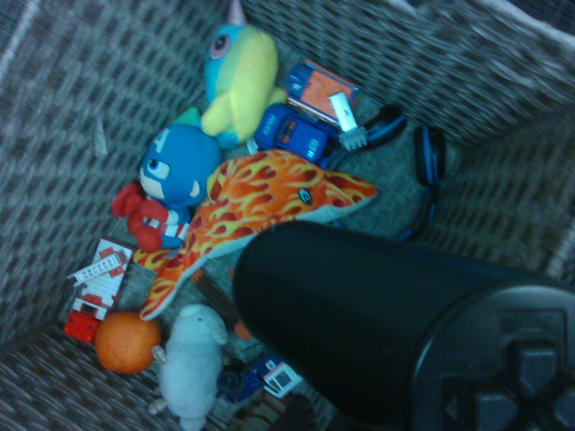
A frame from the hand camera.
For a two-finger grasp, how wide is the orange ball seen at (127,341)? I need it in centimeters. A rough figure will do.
7 cm or so.
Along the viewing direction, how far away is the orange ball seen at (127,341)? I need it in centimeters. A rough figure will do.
64 cm or so.
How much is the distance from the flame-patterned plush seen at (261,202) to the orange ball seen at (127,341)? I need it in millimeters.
Close to 230 mm.
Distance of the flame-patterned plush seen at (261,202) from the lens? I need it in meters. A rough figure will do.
The flame-patterned plush seen at (261,202) sits about 0.60 m away.
